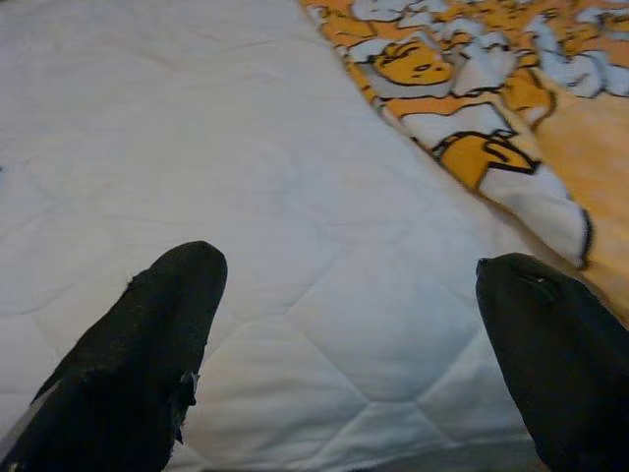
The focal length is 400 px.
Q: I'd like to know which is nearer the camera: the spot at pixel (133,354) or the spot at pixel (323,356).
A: the spot at pixel (133,354)
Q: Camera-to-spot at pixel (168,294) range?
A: 0.073 m
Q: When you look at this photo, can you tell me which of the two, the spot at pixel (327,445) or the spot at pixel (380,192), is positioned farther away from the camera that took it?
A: the spot at pixel (380,192)
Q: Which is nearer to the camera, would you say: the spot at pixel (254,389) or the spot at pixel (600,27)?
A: the spot at pixel (254,389)
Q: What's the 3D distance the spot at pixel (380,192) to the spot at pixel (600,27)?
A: 0.577 m
